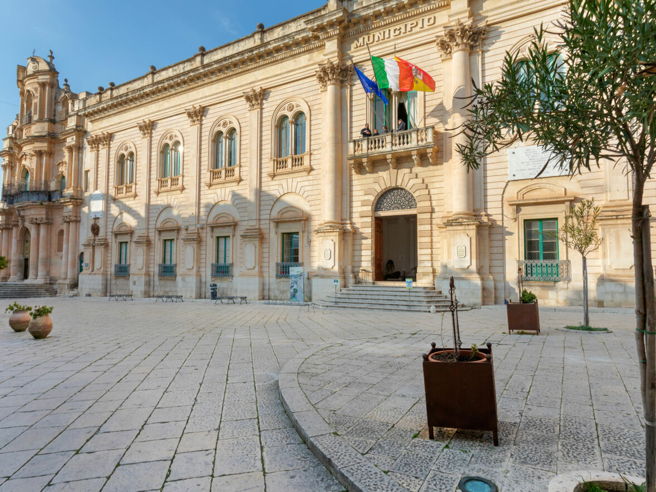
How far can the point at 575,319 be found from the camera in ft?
34.8

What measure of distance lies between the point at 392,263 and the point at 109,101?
823 inches

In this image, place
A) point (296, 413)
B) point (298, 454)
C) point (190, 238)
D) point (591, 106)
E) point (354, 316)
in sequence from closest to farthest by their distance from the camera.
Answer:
point (591, 106)
point (298, 454)
point (296, 413)
point (354, 316)
point (190, 238)

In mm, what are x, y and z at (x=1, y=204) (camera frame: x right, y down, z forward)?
(-27203, -3488, 32284)

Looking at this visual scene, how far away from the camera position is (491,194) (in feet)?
47.5

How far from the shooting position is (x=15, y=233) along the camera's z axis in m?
31.4

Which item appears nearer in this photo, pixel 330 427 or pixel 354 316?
pixel 330 427

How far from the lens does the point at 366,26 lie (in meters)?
17.0

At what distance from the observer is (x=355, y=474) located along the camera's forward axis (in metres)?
2.73

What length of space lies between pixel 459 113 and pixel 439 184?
270 cm

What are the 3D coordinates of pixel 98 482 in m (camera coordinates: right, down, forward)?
(-1.67, 1.72, 2.82)

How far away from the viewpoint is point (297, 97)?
18788mm

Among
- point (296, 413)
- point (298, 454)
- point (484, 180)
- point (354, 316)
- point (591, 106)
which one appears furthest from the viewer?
point (484, 180)

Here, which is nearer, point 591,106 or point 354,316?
point 591,106

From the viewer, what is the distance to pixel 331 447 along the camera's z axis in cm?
312

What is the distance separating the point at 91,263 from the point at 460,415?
27.9 meters

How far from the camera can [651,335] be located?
2.28 metres

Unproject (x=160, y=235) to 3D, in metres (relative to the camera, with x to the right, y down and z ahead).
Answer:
(-9.76, -0.59, 22.64)

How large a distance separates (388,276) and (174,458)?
695 inches

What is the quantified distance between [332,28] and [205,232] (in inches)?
464

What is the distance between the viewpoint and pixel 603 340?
7504 mm

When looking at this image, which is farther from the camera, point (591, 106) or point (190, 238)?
point (190, 238)

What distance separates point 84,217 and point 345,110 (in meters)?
20.4
